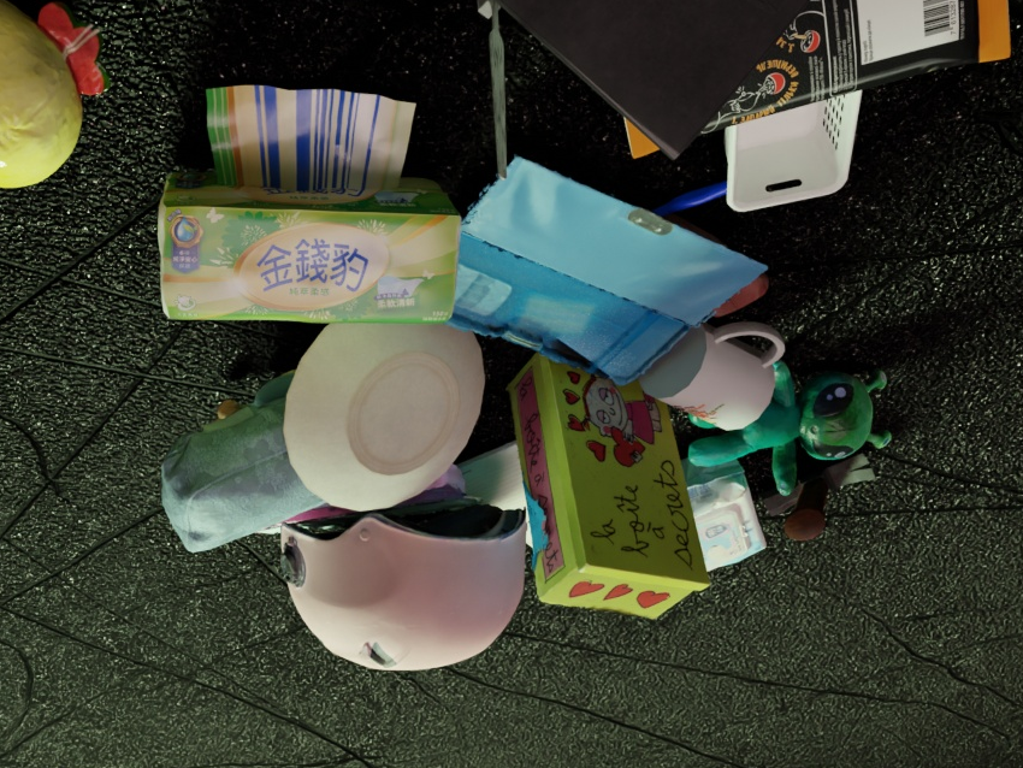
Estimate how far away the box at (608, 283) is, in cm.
84.3
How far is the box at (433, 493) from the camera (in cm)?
107.9
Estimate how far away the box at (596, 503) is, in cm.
92.3
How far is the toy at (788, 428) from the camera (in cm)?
101.2
